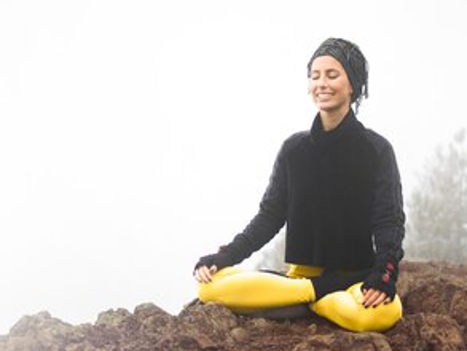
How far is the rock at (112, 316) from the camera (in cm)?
488.7
